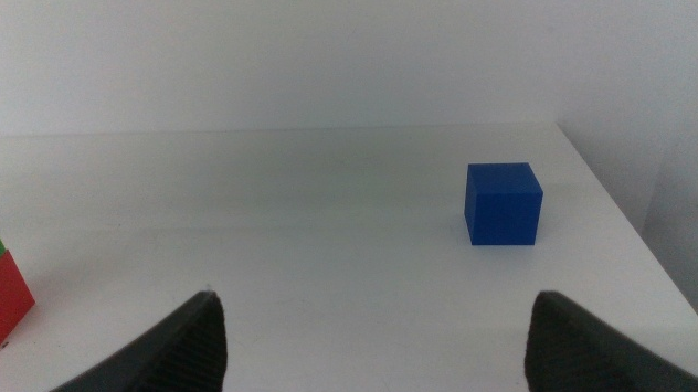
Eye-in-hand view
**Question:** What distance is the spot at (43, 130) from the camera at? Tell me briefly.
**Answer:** From the lens, the spot at (43, 130) is about 67.2 centimetres away.

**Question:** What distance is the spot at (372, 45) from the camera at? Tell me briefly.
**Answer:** From the lens, the spot at (372, 45) is about 59.0 centimetres away.

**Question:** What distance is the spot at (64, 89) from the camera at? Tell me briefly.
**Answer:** From the lens, the spot at (64, 89) is about 64.2 centimetres away.

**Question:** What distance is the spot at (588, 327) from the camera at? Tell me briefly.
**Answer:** From the lens, the spot at (588, 327) is about 9.5 centimetres away.

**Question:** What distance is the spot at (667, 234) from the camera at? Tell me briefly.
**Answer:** From the lens, the spot at (667, 234) is about 62.1 centimetres away.

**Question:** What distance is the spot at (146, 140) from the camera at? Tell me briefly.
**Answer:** From the lens, the spot at (146, 140) is about 62.6 centimetres away.

